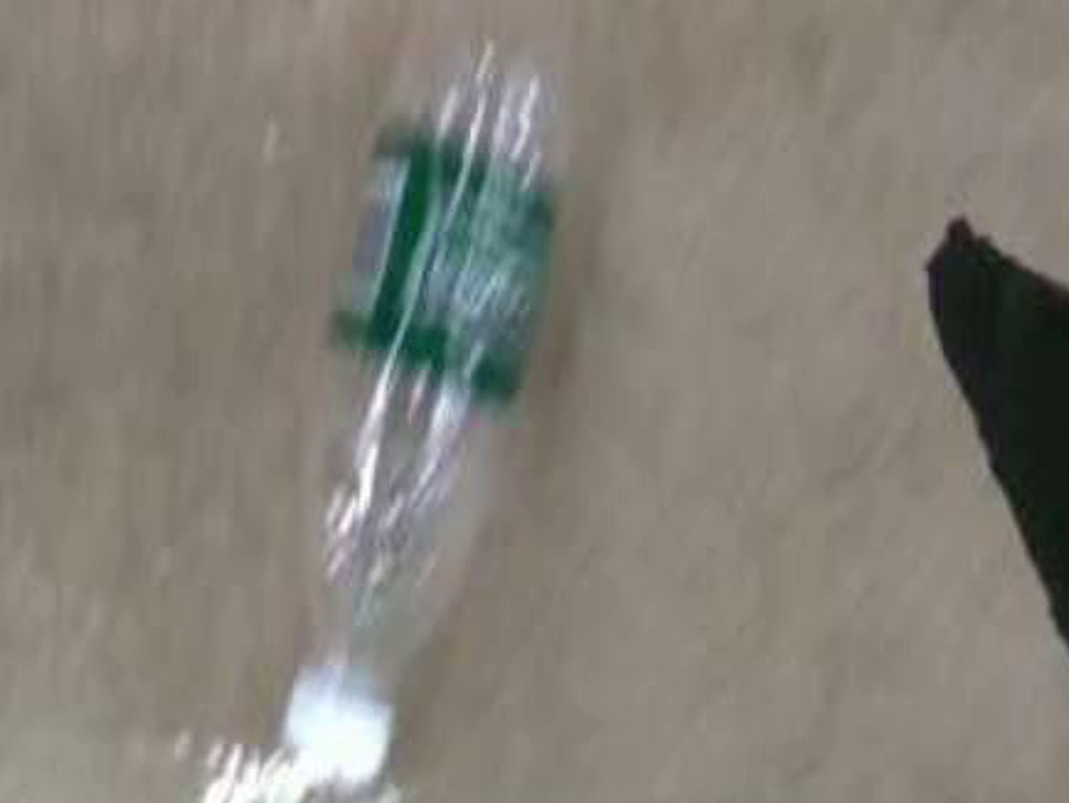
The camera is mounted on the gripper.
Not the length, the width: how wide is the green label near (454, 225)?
Approximately 55 mm.

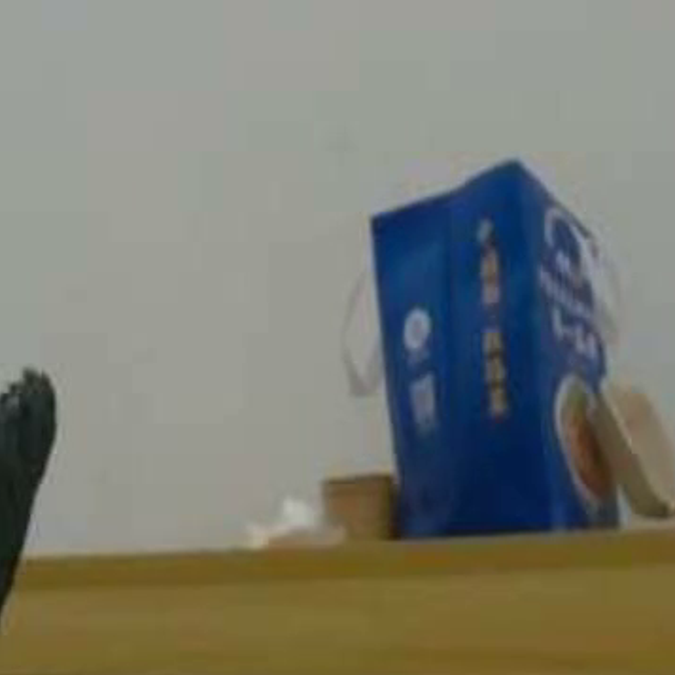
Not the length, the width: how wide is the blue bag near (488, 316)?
Approximately 261 mm.

